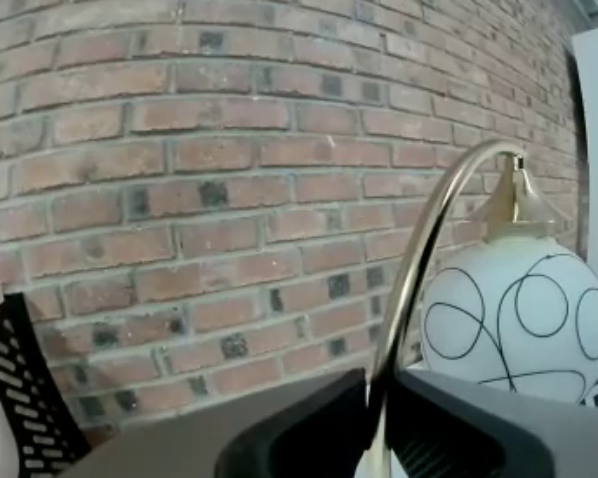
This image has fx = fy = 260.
[request] Range to the globe at (513,317), in centimetres?
[reply] 10.2 cm
[request] Depth of the point at (303,418) from the viewer, in centimetres?
[reply] 6.8 cm
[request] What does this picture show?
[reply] A curved gold lamp with a white shade patterned in black swirls stands in front of a brick wall, with dark gripper fingers at the bottom of the view.
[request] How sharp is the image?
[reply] The image is somewhat soft, and the gripper at the bottom is blurry.
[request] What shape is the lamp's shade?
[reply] Round, like a ball
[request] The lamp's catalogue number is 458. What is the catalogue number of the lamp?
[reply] 458
